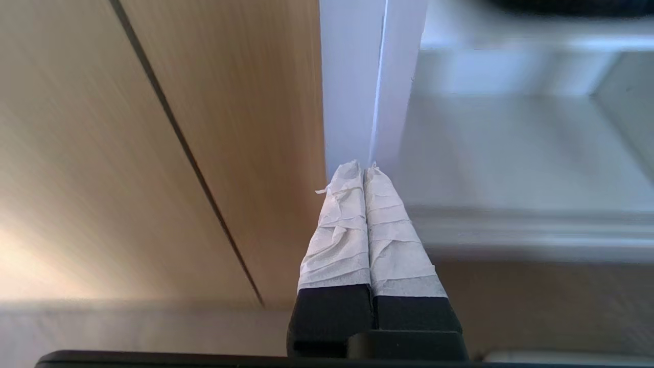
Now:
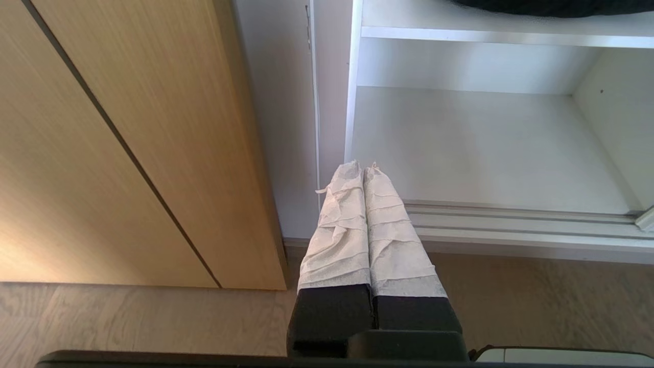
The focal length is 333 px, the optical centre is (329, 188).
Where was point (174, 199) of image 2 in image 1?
[233, 217]
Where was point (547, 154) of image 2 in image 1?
[577, 156]
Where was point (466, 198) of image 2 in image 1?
[502, 203]
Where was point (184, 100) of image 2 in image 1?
[265, 120]
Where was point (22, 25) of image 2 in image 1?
[116, 52]
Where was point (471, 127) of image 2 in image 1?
[498, 132]
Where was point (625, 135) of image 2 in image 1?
out of view
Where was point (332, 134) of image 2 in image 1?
[385, 146]
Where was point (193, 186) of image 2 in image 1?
[256, 205]
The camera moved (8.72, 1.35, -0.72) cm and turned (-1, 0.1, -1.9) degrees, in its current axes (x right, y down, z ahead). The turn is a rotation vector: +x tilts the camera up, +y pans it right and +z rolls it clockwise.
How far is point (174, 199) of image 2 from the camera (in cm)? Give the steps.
In image 1: (233, 217)
Lens distortion: small
Without the rotation = (233, 217) rotated by (1, -0.1, 1.9) degrees = (232, 208)
Parallax in x = 232 - 174 = 58 px
Pixels from centre = 232 - 329 = -97 px
Depth = (focal length · move right - pixels from centre · move ahead) / parallax = (333 · 8.72 - (-97) · (-0.72)) / 58 = (2903.76 - 69.84) / 58 = 2833.92 / 58 = 48.9 cm
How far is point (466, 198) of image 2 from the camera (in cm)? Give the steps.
In image 1: (502, 203)
Lens distortion: small
Without the rotation = (502, 203) rotated by (1, -0.1, 1.9) degrees = (501, 203)
Parallax in x = 501 - 466 = 35 px
Pixels from centre = 501 - 329 = 172 px
Depth = (focal length · move right - pixels from centre · move ahead) / parallax = (333 · 8.72 - 172 · (-0.72)) / 35 = (2903.76 - (-123.84)) / 35 = 3027.6 / 35 = 86.5 cm
